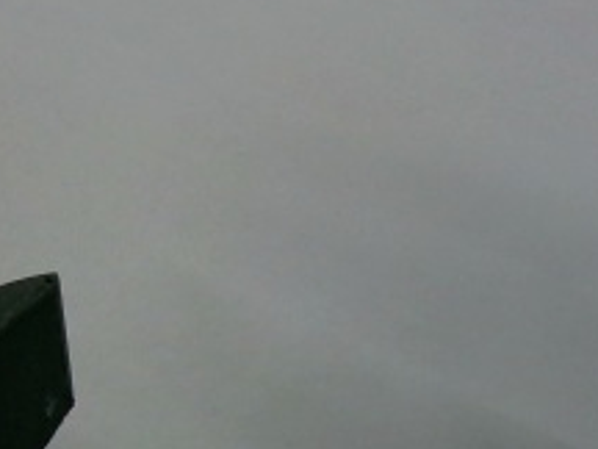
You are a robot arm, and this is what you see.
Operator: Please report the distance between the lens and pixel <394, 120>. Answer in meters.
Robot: The camera is separated from pixel <394, 120> by 0.183 meters.
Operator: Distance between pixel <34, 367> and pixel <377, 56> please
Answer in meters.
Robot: Taking depth into account, pixel <34, 367> and pixel <377, 56> are 0.156 meters apart.
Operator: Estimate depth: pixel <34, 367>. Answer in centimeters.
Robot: From the viewpoint of this photo, pixel <34, 367> is 7.9 centimeters away.
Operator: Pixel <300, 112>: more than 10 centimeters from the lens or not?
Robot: yes
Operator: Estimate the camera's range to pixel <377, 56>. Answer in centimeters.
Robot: Measured from the camera, pixel <377, 56> is 20.2 centimeters away.
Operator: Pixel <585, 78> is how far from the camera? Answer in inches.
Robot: The estimated depth of pixel <585, 78> from the camera is 7.5 inches.
